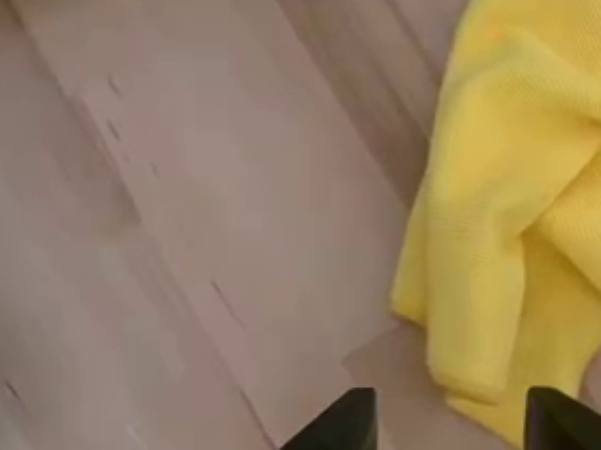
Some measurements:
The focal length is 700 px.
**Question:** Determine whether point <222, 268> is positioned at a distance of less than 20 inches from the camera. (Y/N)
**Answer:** Y

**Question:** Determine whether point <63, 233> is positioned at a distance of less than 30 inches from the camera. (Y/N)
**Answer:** Y

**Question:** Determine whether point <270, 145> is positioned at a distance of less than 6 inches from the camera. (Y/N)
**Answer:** N

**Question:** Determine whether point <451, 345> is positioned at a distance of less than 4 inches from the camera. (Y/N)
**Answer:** N

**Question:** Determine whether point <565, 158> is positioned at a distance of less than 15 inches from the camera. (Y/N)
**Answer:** Y

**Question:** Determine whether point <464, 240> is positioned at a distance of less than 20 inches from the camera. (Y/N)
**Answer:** Y

